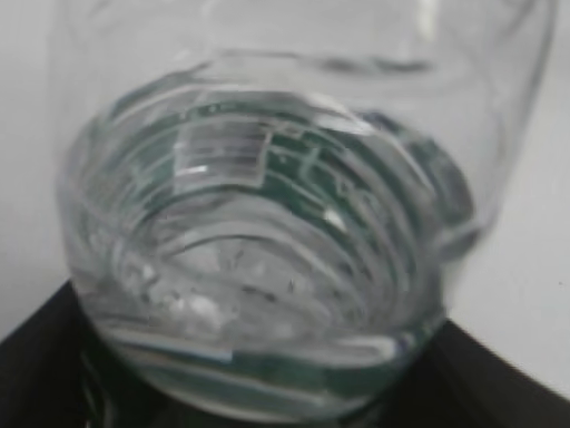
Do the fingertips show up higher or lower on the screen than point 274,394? Higher.
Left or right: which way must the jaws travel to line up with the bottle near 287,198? Right.
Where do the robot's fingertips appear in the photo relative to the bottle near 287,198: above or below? Below.
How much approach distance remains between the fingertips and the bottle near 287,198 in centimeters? 7 cm forward.
